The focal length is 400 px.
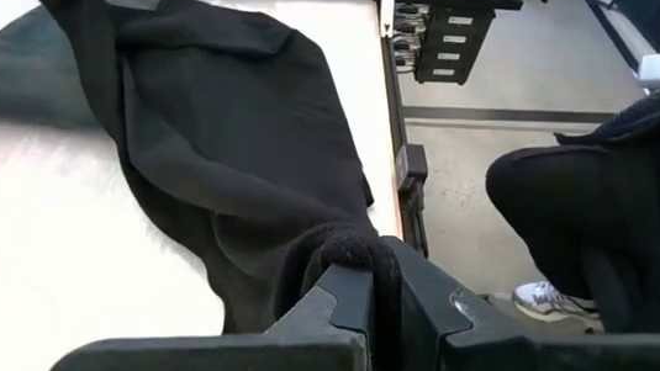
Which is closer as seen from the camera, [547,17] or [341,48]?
[341,48]

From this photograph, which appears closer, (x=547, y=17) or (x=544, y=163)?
(x=544, y=163)

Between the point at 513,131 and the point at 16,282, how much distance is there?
193.4 cm

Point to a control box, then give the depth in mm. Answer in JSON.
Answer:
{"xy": [438, 41], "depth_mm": 871}

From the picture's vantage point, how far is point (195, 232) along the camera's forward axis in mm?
448

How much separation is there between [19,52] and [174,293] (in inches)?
15.42

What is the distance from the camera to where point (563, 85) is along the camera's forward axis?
2.089 metres

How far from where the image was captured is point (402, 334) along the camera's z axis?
80mm

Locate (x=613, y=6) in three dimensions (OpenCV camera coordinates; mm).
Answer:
(1800, -1135, 2461)

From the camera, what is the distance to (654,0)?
2.175 m

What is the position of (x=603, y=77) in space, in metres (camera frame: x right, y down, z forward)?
(1.508, -0.598, 2.140)

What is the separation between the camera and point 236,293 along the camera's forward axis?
40.6 centimetres

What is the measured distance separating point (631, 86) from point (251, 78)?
7.716 ft

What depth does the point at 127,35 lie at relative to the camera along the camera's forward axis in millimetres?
560

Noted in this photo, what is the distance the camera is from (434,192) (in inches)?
65.25

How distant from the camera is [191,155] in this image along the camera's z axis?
1.515ft

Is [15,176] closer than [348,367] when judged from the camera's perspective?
No

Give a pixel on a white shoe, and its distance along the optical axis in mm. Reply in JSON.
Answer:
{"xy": [544, 296], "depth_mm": 1091}
